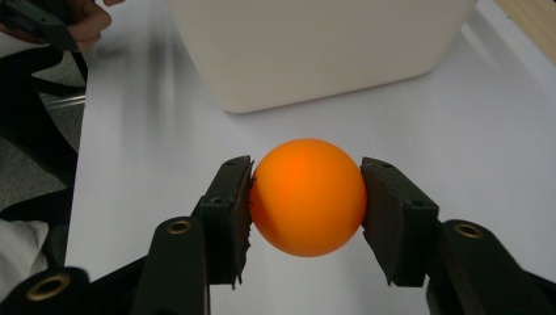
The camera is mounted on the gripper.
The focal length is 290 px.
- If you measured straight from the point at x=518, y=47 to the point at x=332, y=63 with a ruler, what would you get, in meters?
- 0.232 m.
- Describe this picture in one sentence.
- A black two-fingered gripper holds an orange ball over a white table, with a whitish container behind it and part of a person at the left edge.
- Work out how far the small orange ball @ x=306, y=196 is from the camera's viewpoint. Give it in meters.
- 0.074 m.
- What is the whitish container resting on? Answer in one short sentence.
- The container is on a white table.
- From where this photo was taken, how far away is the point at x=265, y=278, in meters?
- 0.221 m.
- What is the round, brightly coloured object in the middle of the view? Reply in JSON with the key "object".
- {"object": "ball"}
